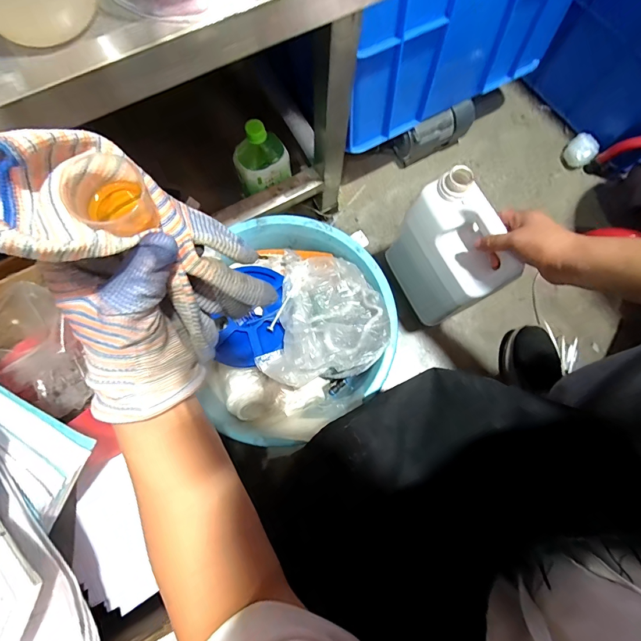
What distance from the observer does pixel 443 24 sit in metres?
0.510

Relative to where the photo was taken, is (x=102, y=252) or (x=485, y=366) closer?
(x=102, y=252)

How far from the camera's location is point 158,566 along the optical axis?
0.784 ft

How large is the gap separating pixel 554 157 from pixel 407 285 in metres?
0.493

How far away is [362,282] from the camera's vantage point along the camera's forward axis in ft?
1.784

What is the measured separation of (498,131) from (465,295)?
53.2 centimetres

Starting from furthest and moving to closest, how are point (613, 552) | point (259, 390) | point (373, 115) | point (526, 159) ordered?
point (526, 159), point (373, 115), point (259, 390), point (613, 552)

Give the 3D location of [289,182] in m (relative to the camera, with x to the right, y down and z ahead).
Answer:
(-0.056, -0.246, 0.608)

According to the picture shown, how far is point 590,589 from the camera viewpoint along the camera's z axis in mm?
197

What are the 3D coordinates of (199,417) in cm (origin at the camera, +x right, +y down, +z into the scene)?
(-9.3, 7.5, 26.1)

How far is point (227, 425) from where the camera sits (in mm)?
508

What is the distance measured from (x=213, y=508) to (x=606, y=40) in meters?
1.030

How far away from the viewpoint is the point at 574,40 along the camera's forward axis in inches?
28.30

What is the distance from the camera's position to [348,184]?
29.80 inches

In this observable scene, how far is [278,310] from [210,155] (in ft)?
1.313

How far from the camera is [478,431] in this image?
39.6 cm

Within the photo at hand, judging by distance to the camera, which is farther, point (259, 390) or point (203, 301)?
point (259, 390)

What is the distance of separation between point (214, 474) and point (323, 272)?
0.367 metres

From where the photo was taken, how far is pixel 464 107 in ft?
2.272

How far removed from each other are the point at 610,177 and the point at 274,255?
0.795 m

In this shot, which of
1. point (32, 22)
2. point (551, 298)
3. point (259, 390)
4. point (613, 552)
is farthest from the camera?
point (551, 298)

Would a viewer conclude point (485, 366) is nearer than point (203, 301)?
No

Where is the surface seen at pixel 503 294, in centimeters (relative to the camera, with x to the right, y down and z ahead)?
(36.6, -5.3, 68.1)
